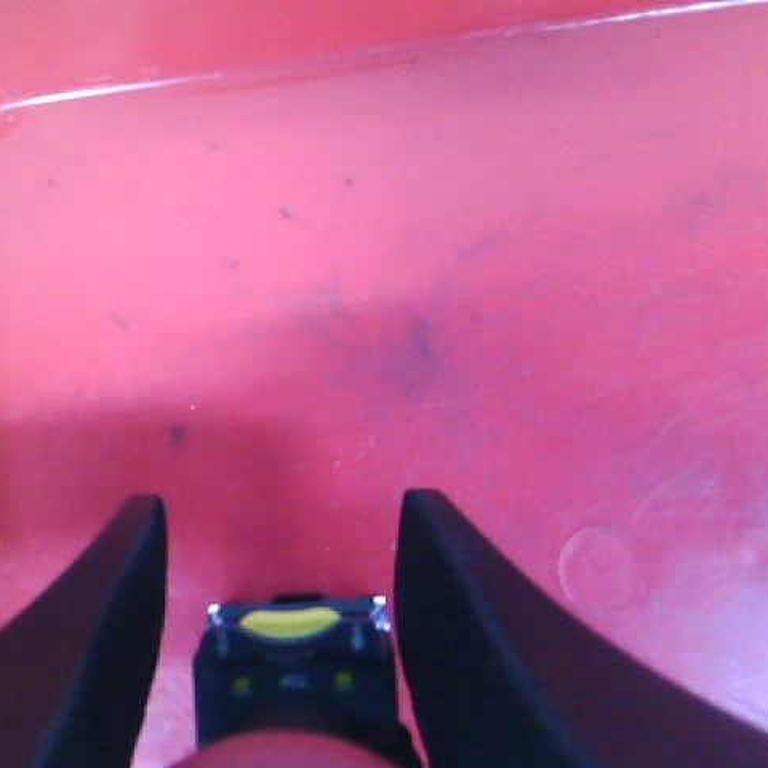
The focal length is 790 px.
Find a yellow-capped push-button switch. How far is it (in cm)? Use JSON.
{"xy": [277, 624], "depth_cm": 13.0}
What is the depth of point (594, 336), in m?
0.167
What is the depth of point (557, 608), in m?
0.086
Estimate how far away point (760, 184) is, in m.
0.172
